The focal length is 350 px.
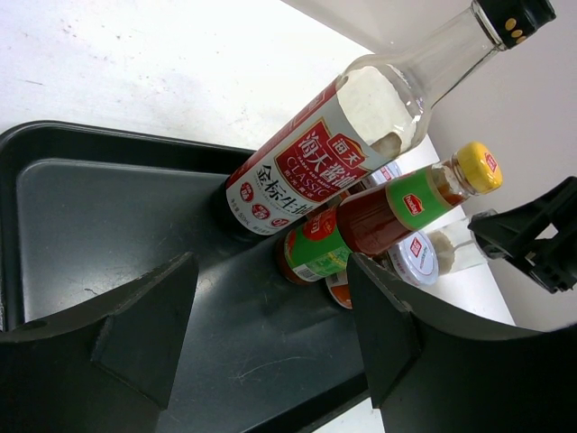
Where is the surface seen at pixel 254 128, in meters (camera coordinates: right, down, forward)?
(-0.030, -0.103, 0.390)

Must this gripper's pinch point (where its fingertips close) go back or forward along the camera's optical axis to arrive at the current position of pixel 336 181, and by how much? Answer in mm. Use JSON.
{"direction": "forward", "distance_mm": 88}

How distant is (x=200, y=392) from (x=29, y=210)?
162mm

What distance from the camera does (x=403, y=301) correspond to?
0.293 feet

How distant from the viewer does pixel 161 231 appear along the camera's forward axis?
0.884 feet

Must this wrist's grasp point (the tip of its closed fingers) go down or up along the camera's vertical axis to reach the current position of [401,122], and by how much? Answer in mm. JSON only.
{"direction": "up", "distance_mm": 74}

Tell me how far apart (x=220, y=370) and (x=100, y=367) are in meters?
0.20

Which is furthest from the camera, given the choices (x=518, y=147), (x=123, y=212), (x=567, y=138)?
(x=518, y=147)

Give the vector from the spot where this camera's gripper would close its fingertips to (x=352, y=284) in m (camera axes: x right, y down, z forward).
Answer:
(0.033, 0.009, -0.008)

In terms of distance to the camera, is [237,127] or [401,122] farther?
[237,127]

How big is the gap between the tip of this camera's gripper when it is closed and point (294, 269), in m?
0.17

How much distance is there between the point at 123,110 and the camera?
11.48 inches

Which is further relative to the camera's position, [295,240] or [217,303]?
[295,240]

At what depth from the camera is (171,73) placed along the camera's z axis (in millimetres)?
344

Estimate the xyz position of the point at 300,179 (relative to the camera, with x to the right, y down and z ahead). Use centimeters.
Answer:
(1.3, -3.0, 24.5)

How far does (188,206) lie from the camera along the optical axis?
29.4 cm

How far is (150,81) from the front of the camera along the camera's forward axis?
323 millimetres

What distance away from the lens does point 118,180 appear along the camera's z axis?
0.865 feet

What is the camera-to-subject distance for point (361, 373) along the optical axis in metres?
0.34

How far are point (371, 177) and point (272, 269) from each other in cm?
12.2

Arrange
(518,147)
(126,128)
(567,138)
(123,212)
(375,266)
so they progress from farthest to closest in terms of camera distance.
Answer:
(518,147), (567,138), (126,128), (123,212), (375,266)

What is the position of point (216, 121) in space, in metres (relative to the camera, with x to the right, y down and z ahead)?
(-0.066, -0.102, 0.357)

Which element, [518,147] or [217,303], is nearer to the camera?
[217,303]

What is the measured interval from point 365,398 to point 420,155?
502 mm

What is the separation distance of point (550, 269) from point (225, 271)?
1.123ft

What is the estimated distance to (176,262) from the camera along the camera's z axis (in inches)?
5.11

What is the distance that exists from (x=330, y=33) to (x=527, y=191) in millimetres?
481
